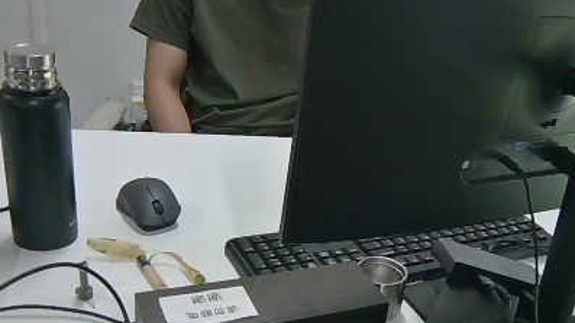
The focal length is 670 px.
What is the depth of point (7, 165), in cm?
73.6
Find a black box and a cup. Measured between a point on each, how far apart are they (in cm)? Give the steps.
Black box: pixel (323, 303), depth ≈ 64.3 cm
Cup: pixel (388, 274), depth ≈ 75.6 cm
Difference across the image ≈ 6.8 cm
Depth difference = 75.6 − 64.3 = 11.3 cm
Total distance = √(difference across the image² + depth difference²) = √(6.8² + 11.3²) = 13.2 cm
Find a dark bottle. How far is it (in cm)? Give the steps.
Pixel: (34, 112)
Edge pixels: (27, 43), (46, 249)
Apparent size = √((46 − 27)² + (249 − 43)²) = 207 px
Physical size ≈ 23.1 cm
Depth = focal length × physical size / apparent size = 670 × 23.1 / 207 = 74.8 cm
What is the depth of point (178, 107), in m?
1.397
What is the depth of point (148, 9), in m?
1.397
